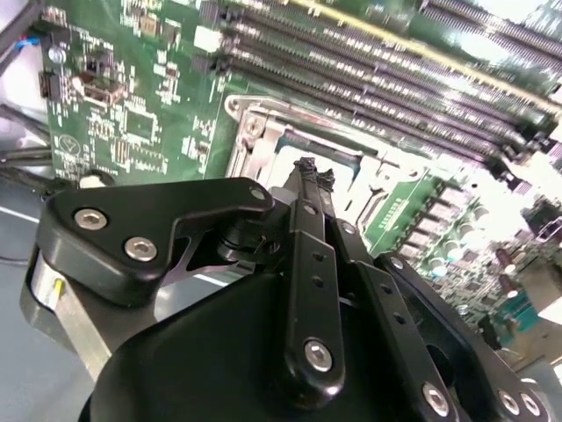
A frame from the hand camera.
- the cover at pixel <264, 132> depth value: 16.8 centimetres
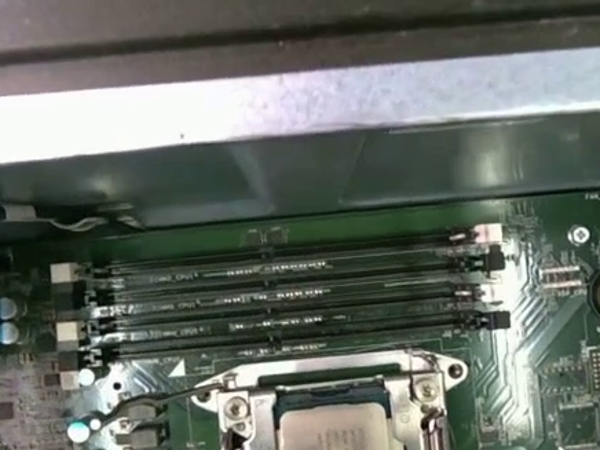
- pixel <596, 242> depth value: 20.4 centimetres
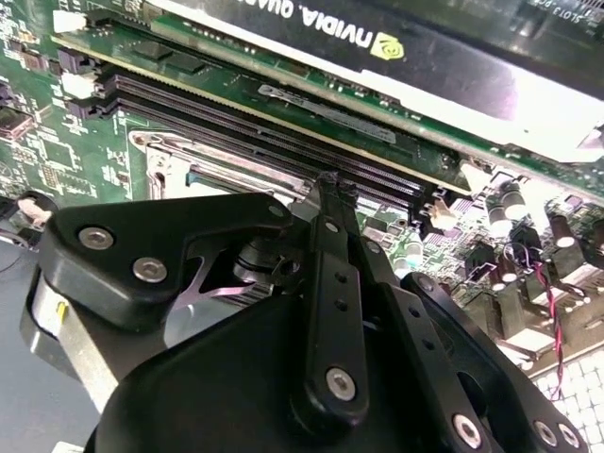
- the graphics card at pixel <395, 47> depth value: 5.5 centimetres
